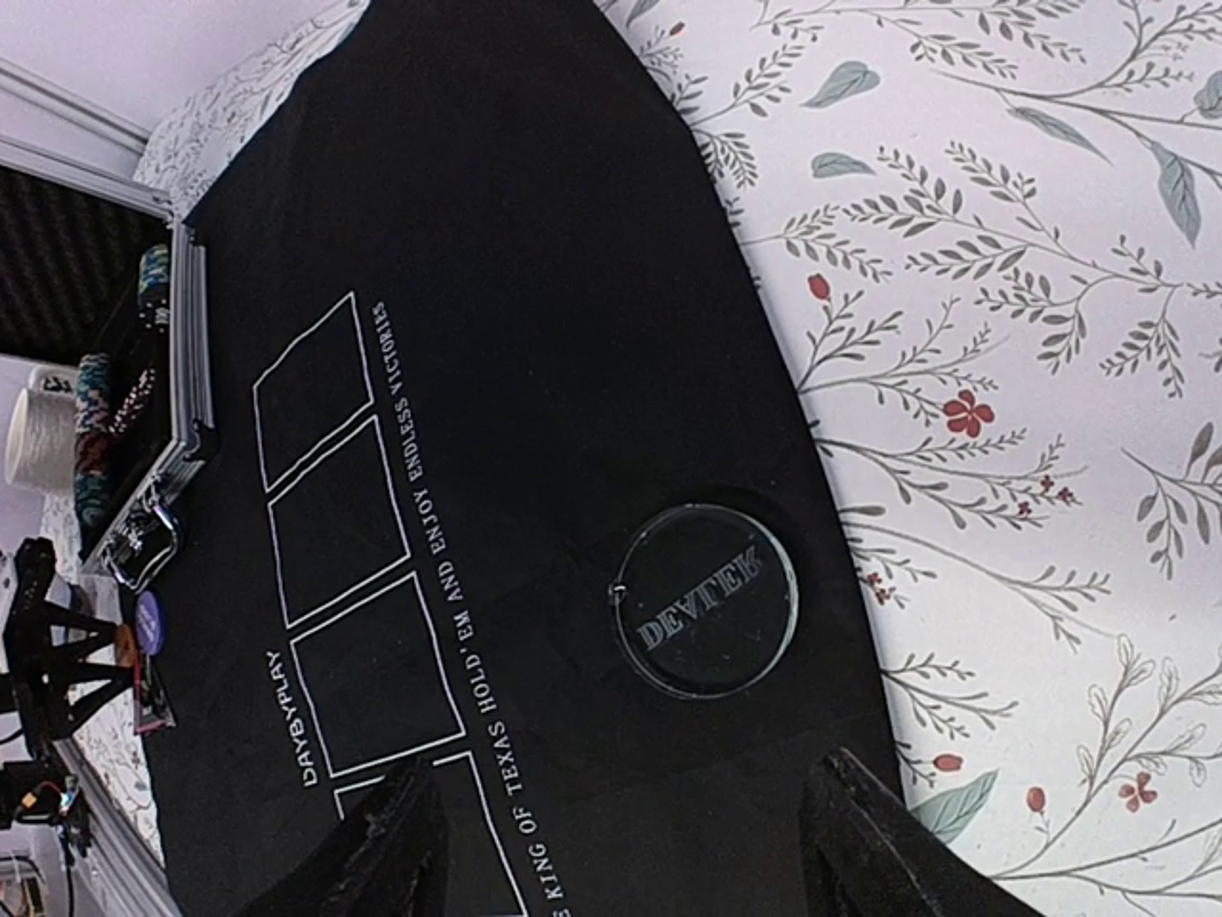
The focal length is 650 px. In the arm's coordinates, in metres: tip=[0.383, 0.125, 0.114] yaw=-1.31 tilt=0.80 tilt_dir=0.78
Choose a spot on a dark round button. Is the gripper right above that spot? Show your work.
Dark round button: at (707, 583)
Spot straight below the gripper: (775, 696)
Offset right in the image ~ -0.020 m
Offset up in the image ~ 0.035 m
Image right, in the arm's axes = (cos(yaw), sin(yaw)) = (cos(-1.31), sin(-1.31)) = (0.258, -0.966)
Image up, in the arm's axes = (-sin(yaw), cos(yaw)) = (0.966, 0.258)
Move = offset right * image right + offset up * image up = -0.020 * (0.258, -0.966) + 0.035 * (0.966, 0.258) = (0.029, 0.028) m
New position = tip + move = (0.383, 0.125) + (0.029, 0.028) = (0.412, 0.153) m
Distance to move = sqrt(0.029**2 + 0.028**2) = 0.040 m
Lined up (within 0.02 m)? 0.040 >= 0.02, so no
